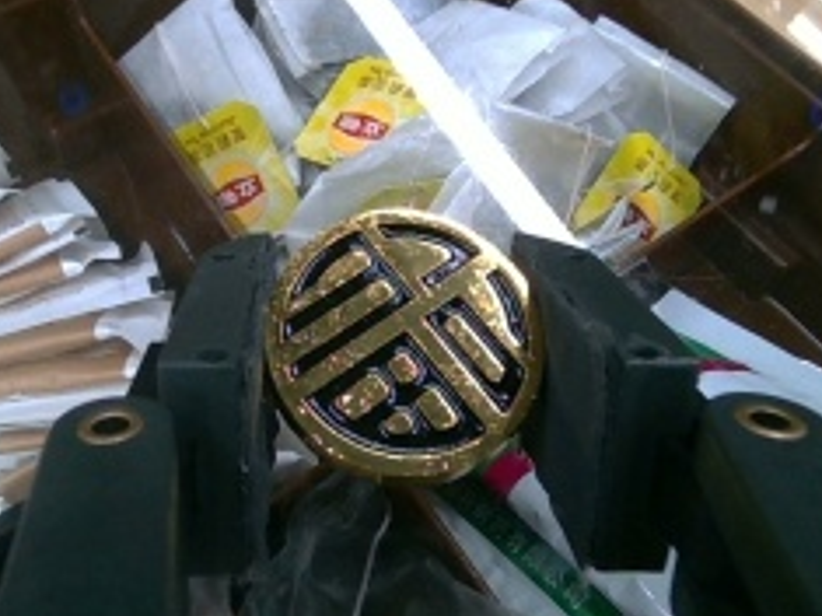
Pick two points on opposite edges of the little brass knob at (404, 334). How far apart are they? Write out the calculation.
Actual span ≈ 3.3 cm
Opposite edges: (404, 211), (404, 477)
Span in the image = 477 − 211 = 266 px
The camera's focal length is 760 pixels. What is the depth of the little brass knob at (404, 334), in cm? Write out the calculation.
Depth = focal length × actual span / span in the image = 760 × 3.3 / 266 = 9.4 cm
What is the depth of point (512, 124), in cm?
16.2
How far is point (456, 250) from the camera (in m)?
0.096
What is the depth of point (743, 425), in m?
0.067
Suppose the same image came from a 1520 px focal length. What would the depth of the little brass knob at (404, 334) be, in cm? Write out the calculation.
Depth = focal length × actual span / span in the image = 1520 × 3.3 / 266 = 18.9 cm
